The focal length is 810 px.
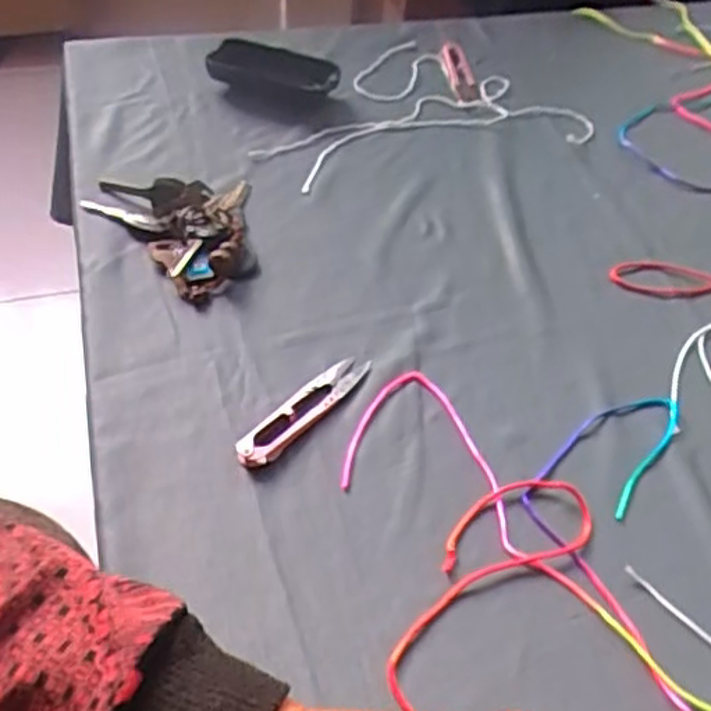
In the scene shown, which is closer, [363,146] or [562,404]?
[562,404]

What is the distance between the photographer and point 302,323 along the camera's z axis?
0.54 meters

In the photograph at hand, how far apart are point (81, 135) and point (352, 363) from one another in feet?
1.13

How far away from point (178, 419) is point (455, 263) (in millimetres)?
232

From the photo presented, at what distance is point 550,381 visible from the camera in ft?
1.68

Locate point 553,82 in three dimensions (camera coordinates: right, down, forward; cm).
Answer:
(18.9, -26.1, 78.6)

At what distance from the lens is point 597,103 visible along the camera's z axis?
766mm

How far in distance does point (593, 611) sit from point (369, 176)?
15.25 inches

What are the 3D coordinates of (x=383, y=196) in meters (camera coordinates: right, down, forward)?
(0.022, -0.123, 0.638)

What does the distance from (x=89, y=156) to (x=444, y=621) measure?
0.48m

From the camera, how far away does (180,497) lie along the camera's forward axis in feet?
1.46

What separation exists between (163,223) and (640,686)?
1.397ft

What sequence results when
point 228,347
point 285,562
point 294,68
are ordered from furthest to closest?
point 294,68 → point 228,347 → point 285,562

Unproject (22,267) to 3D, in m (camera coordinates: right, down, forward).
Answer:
(-0.552, -0.145, 1.366)

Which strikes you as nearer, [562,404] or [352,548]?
[352,548]

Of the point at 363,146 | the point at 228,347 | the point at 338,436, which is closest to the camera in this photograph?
the point at 338,436

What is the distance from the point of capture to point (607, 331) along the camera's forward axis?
548 millimetres

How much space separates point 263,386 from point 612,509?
0.21m

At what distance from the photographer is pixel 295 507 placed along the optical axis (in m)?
0.44

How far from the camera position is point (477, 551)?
42.1cm

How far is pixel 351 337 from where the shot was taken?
0.53 meters

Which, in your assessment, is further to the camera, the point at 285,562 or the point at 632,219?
the point at 632,219

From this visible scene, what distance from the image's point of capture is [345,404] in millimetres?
492
